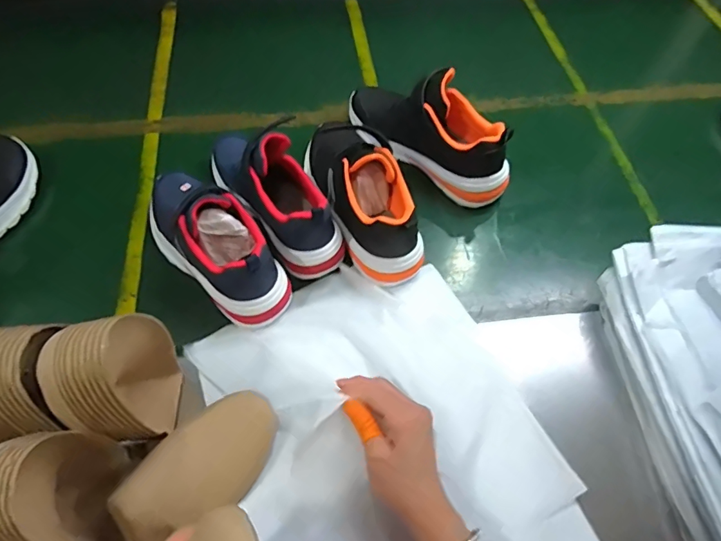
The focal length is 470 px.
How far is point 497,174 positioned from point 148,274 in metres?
0.455

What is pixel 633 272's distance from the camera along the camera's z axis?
1.604ft

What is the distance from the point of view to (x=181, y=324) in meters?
0.539

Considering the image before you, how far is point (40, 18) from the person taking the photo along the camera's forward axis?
2.639ft

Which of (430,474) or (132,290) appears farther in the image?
(132,290)

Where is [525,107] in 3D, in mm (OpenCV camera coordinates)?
(263, -258, 748)

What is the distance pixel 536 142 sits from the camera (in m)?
0.715

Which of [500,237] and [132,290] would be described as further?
[500,237]

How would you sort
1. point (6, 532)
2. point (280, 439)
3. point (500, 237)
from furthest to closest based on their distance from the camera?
point (500, 237) > point (280, 439) > point (6, 532)

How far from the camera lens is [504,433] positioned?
45.6cm

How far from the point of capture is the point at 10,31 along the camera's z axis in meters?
0.787

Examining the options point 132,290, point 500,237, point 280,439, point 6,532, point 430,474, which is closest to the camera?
point 6,532

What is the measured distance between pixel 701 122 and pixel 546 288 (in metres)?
0.448

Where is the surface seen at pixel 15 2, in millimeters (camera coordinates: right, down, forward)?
(-603, -469, 822)

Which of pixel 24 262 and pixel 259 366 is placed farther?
pixel 24 262

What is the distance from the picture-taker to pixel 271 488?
43.0 centimetres

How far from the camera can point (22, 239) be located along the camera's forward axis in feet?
2.006

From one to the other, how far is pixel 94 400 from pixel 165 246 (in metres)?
0.272

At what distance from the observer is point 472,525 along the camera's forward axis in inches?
16.57

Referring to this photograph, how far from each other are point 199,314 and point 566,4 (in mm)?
978

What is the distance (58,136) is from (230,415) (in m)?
0.507

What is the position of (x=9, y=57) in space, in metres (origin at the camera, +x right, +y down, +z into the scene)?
(-0.578, -0.350, 0.774)

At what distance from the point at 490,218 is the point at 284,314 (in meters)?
0.307
